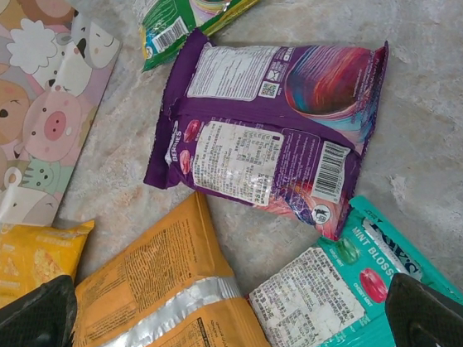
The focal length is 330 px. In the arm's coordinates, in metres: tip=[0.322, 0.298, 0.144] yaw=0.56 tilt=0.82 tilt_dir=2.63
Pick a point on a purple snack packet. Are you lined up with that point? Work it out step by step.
Purple snack packet: pixel (265, 127)
Going straight down, the gripper lands at: (318, 273)
Gap right in the image ≈ -0.023 m
Gap up in the image ≈ 0.091 m
Image right, in the arm's axes = (cos(yaw), sin(yaw)) = (cos(0.56), sin(0.56)) = (0.847, 0.531)
Image up, in the arm's axes = (-sin(yaw), cos(yaw)) = (-0.531, 0.847)
Move = gap right × image right + gap up × image up = -0.023 × (0.847, 0.531) + 0.091 × (-0.531, 0.847) = (-0.068, 0.065) m
Target = tip + move = (0.322, 0.298) + (-0.068, 0.065) = (0.254, 0.363) m
Distance to move = √((-0.068)² + 0.065²) = 0.094 m
Lined up (within 0.02 m)? 0.094 ≥ 0.02, so no
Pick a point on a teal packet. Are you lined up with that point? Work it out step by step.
Teal packet: pixel (318, 310)
Going straight down, the gripper lands at: (318, 273)
Gap right in the image ≈ -0.001 m
Gap up in the image ≈ -0.020 m
Image right, in the arm's axes = (cos(yaw), sin(yaw)) = (cos(0.56), sin(0.56)) = (0.847, 0.531)
Image up, in the arm's axes = (-sin(yaw), cos(yaw)) = (-0.531, 0.847)
Move = gap right × image right + gap up × image up = -0.001 × (0.847, 0.531) + (-0.020) × (-0.531, 0.847) = (0.010, -0.017) m
Target = tip + move = (0.322, 0.298) + (0.010, -0.017) = (0.332, 0.281) m
Distance to move = √(0.010² + (-0.017)²) = 0.01972 m
Lined up (within 0.02 m)? 0.01972 < 0.02, so yes
